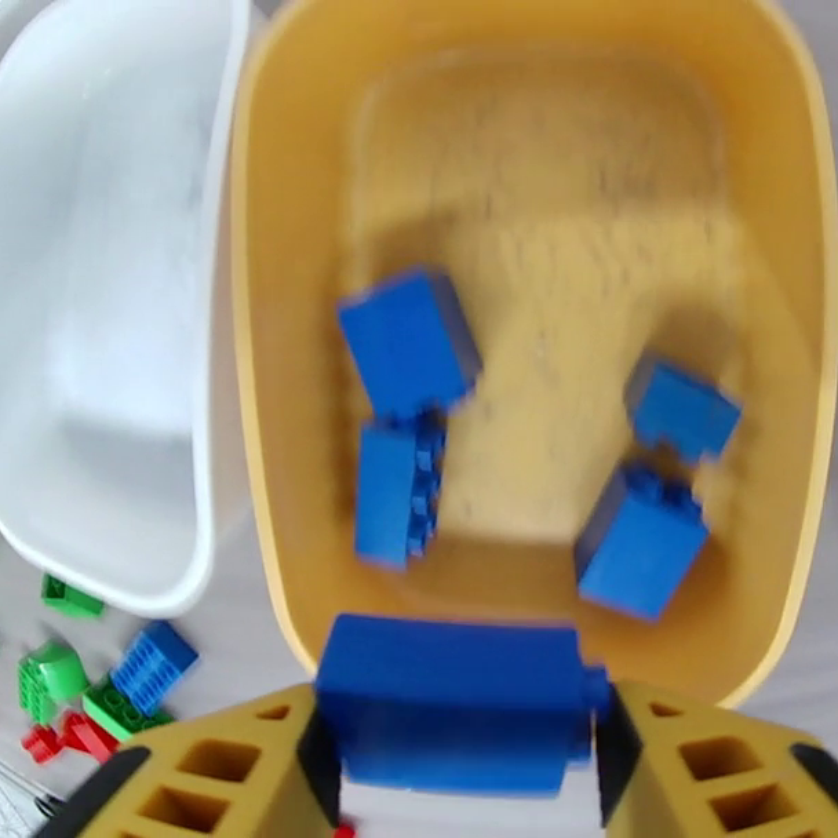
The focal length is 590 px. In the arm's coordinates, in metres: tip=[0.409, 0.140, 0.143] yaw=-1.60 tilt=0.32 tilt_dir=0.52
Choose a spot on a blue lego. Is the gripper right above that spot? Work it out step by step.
Blue lego: pixel (456, 717)
Going straight down, the gripper lands at: (490, 713)
Error right in the image ≈ -0.003 m
Error up in the image ≈ 0.009 m
Image right, in the arm's axes = (cos(yaw), sin(yaw)) = (cos(-1.60), sin(-1.60)) = (-0.029, -1.000)
Image up, in the arm's axes = (-sin(yaw), cos(yaw)) = (1.000, -0.029)
Move = error right × image right + error up × image up = -0.003 × (-0.029, -1.000) + 0.009 × (1.000, -0.029) = (0.009, 0.003) m
Goal = tip + move = (0.409, 0.140) + (0.009, 0.003) = (0.418, 0.143) m
Distance to move = √(0.009² + 0.003²) = 0.009 m
Lined up (within 0.02 m)? 0.009 < 0.02, so yes
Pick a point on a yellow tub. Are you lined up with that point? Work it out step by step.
Yellow tub: pixel (812, 277)
Going straight down, the gripper lands at: (490, 713)
Error right in the image ≈ 0.076 m
Error up in the image ≈ 0.077 m
Image right, in the arm's axes = (cos(yaw), sin(yaw)) = (cos(-1.60), sin(-1.60)) = (-0.029, -1.000)
Image up, in the arm's axes = (-sin(yaw), cos(yaw)) = (1.000, -0.029)
Move = error right × image right + error up × image up = 0.076 × (-0.029, -1.000) + 0.077 × (1.000, -0.029) = (0.075, -0.078) m
Goal = tip + move = (0.409, 0.140) + (0.075, -0.078) = (0.484, 0.062) m
Distance to move = √(0.075² + (-0.078)²) = 0.108 m
Lined up (within 0.02 m)? 0.108 ≥ 0.02, so no
